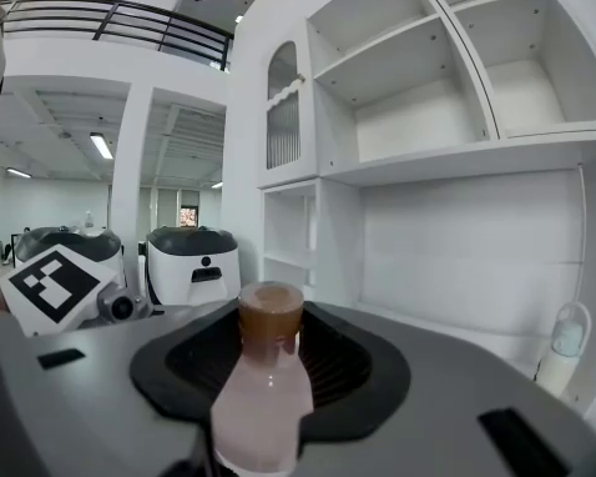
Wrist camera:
[request] Let me check the distance from the brown cap located at (x=269, y=319) to the surface at (x=172, y=180). I need it in meters. Leave out the unit.
[reply] 5.559
[request] Let me check the distance from the surface at (x=205, y=150) to the surface at (x=438, y=165). I need it in meters. Leave out the unit.
[reply] 3.686
[request] Let me check the distance from the surface at (x=402, y=272) to the surface at (x=393, y=124). I need it in meters. Leave out the unit.
[reply] 0.492
[request] Let me check the distance from the surface at (x=404, y=271) to the surface at (x=397, y=300). I need it in meters. Leave out the unit.
[reply] 0.103
[request] By what amount is the surface at (x=438, y=165) deeper than the brown cap located at (x=269, y=319)? I need it in meters. Leave out the unit.
[reply] 0.265
